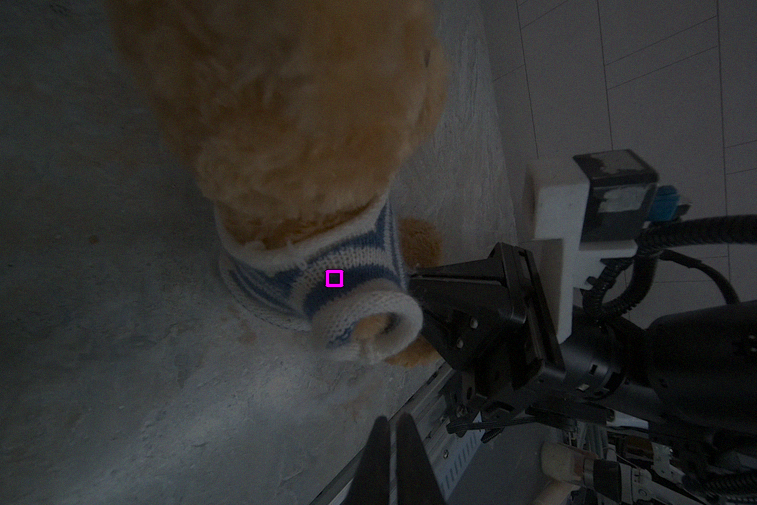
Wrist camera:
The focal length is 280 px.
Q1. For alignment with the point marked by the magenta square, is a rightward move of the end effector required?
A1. no

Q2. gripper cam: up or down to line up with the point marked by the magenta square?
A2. up

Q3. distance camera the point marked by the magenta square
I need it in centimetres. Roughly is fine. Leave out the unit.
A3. 9

